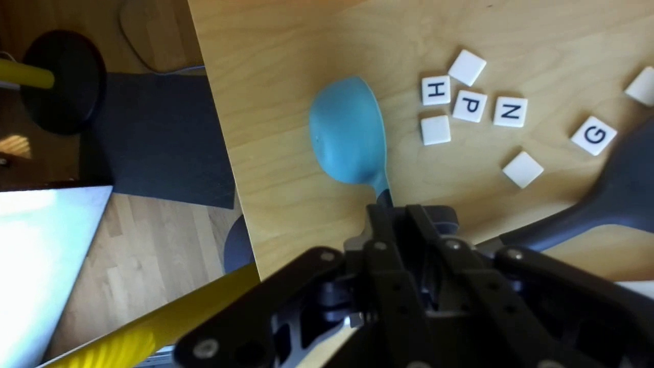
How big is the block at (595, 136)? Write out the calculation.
Physical span: about 2.0 cm
Endpoints: (582, 125), (606, 146)
Apparent span = sqrt((606 - 582)^2 + (146 - 125)^2) = 32 px
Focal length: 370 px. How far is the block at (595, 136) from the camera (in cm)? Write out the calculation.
Depth = focal length * physical span / apparent span = 370 * 2.0 / 32 = 23.1 cm
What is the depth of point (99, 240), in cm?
130.8
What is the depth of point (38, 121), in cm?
128.8
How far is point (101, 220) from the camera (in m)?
1.298
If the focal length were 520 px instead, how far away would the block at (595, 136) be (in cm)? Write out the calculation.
Depth = focal length * physical span / apparent span = 520 * 2.0 / 32 = 32.5 cm
